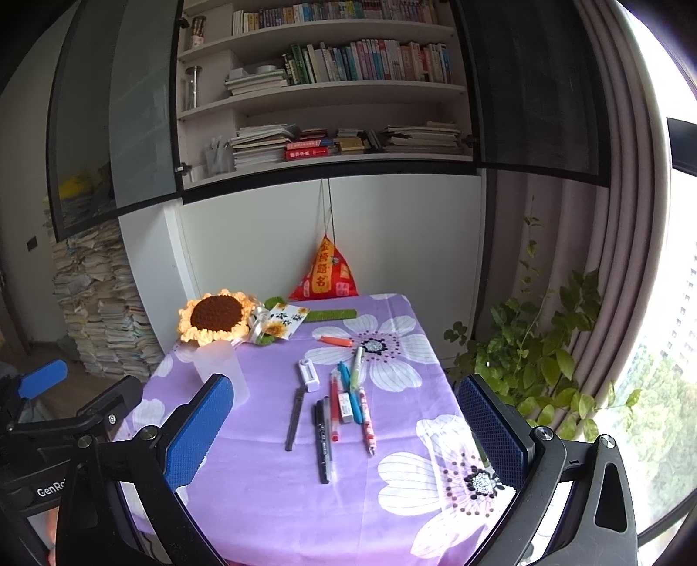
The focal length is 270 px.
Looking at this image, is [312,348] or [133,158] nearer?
[312,348]

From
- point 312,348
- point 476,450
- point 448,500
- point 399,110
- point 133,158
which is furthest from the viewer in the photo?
point 399,110

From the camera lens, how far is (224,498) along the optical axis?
0.242 m

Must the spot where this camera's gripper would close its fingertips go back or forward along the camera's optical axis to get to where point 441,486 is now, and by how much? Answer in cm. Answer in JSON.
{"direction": "forward", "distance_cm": 11.8}

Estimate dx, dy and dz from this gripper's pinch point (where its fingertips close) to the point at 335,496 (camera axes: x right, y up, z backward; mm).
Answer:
(-14, -199, -126)

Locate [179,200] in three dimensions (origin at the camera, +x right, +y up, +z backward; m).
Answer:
(-0.576, 0.336, -0.757)

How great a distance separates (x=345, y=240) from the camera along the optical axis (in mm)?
852

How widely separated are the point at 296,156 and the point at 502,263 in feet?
2.601

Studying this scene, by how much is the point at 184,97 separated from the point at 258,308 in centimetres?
82.9

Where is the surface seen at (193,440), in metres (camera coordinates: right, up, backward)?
(-0.052, -0.049, -0.072)

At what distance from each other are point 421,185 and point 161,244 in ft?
2.890

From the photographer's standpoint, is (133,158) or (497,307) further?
(133,158)

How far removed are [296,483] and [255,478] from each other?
0.056 meters

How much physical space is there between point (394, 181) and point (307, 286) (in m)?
0.424

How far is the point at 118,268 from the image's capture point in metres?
0.836

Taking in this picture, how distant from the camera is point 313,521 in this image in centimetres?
22.4

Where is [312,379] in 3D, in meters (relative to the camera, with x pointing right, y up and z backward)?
(-0.055, -0.137, -0.429)

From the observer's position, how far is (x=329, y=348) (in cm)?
52.7

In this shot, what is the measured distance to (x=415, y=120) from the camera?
933 millimetres

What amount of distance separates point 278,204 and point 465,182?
0.623 metres

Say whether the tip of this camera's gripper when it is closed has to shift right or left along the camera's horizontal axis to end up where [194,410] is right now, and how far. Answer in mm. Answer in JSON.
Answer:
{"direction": "left", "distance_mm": 55}

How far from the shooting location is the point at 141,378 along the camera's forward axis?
3.616ft

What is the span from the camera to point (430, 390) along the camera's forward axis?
0.400 meters

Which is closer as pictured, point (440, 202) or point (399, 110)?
point (440, 202)

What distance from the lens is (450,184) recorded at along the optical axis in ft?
2.572

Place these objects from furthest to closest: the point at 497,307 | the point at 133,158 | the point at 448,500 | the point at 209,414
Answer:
the point at 133,158, the point at 497,307, the point at 448,500, the point at 209,414

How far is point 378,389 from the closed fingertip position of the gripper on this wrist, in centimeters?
31.3
